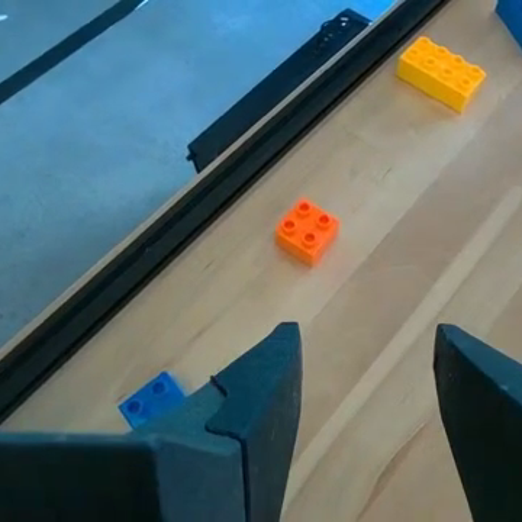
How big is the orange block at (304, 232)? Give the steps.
True span: about 3.6 cm
Edges: (290, 254), (320, 209)
Span in the image = sqrt((320 - 290)^2 + (254 - 209)^2) = 54 px
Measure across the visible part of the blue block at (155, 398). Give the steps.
True span: about 3.2 cm
Edges: (126, 420), (175, 384)
Span in the image = sqrt((175 - 126)^2 + (420 - 384)^2) = 61 px
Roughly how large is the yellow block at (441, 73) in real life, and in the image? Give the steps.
True span: about 6.5 cm
Edges: (404, 52), (473, 92)
Span in the image = sqrt((473 - 404)^2 + (92 - 52)^2) = 80 px
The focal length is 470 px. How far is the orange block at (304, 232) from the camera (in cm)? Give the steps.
Distance = focal length * true span / span in the image = 470 * 3.6 / 54 = 31.3 cm
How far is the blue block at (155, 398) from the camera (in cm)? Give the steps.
Distance = focal length * true span / span in the image = 470 * 3.2 / 61 = 24.7 cm
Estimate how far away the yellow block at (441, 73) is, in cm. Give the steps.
Distance = focal length * true span / span in the image = 470 * 6.5 / 80 = 38.2 cm
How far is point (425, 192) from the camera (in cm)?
35.2
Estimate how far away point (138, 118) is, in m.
1.453
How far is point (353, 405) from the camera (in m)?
0.287
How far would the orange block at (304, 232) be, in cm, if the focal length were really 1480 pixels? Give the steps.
Distance = focal length * true span / span in the image = 1480 * 3.6 / 54 = 98.7 cm
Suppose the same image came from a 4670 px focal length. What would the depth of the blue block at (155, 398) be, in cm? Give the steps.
Distance = focal length * true span / span in the image = 4670 * 3.2 / 61 = 245.0 cm
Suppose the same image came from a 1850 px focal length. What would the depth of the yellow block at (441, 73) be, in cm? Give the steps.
Distance = focal length * true span / span in the image = 1850 * 6.5 / 80 = 150.3 cm
